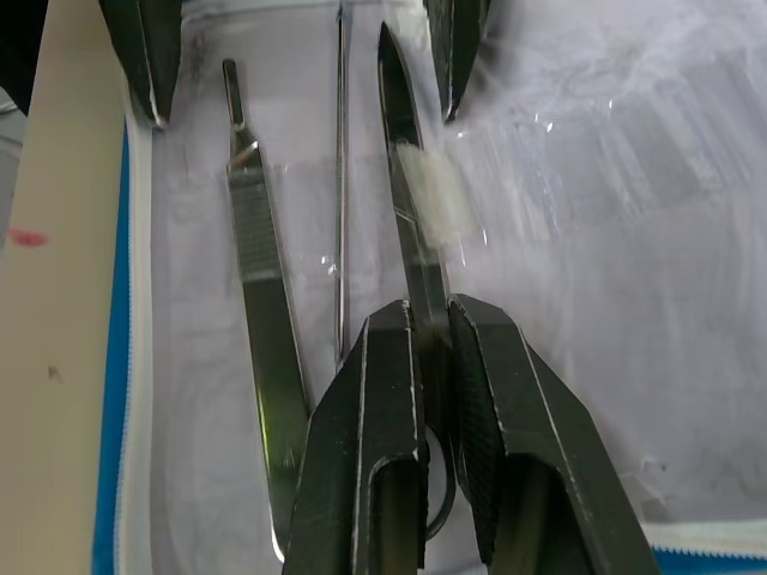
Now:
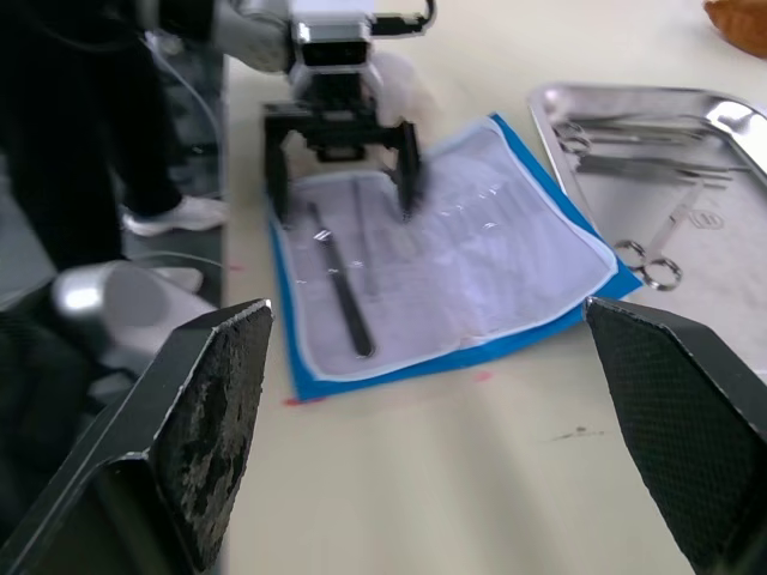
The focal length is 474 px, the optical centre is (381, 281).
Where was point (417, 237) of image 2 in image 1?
[478, 188]
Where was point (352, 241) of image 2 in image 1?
[315, 184]
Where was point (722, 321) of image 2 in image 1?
out of view
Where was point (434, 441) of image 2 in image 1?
out of view
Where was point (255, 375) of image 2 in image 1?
on the gripper
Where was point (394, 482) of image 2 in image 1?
out of view
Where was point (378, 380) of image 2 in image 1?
out of view
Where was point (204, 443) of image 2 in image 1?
on the gripper
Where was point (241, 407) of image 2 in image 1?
on the gripper
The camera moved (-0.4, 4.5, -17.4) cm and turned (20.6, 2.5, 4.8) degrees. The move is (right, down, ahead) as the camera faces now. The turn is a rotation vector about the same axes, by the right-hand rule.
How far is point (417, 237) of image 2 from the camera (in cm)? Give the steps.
Match in image 1: (478, 188)
Lens distortion: small
Corrected for the turn = (478, 188) rotated by (-20.6, -2.5, -4.8) degrees = (455, 353)
Disparity in y = 353 - 237 = 116 px
Pixels from centre = 353 - 281 = 72 px
Depth = (focal length · move down - pixels from centre · move ahead) / disparity = (474 · 4.5 - 72 · (-17.4)) / 116 = (2133 - (-1252.8)) / 116 = 3385.8 / 116 = 29.2 cm
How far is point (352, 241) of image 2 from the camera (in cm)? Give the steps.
Match in image 1: (315, 184)
Lens distortion: small
Corrected for the turn = (315, 184) rotated by (-20.6, -2.5, -4.8) degrees = (293, 363)
Disparity in y = 363 - 241 = 122 px
Pixels from centre = 363 - 281 = 82 px
Depth = (focal length · move down - pixels from centre · move ahead) / disparity = (474 · 4.5 - 82 · (-17.4)) / 122 = (2133 - (-1426.8)) / 122 = 3559.8 / 122 = 29.2 cm
